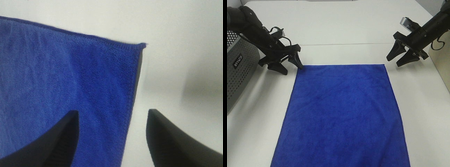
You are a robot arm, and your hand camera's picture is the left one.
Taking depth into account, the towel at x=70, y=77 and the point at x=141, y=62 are 3.8 inches apart.
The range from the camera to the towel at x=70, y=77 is 9.8 inches.
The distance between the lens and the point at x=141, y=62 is 7.4 inches.
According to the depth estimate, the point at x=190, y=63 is 6.4 inches from the camera.
